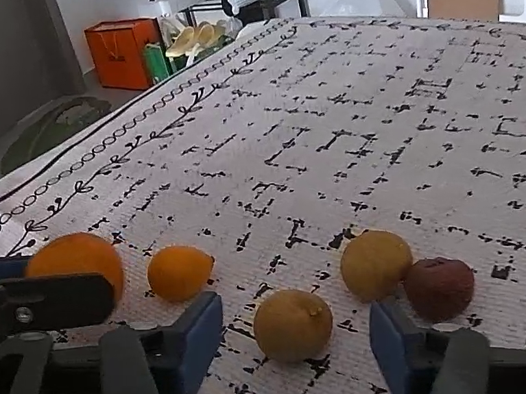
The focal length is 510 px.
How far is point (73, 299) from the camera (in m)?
0.156
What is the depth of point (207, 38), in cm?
197.8
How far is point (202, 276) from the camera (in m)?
0.211
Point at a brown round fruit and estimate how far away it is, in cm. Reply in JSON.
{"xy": [293, 324], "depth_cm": 16.8}
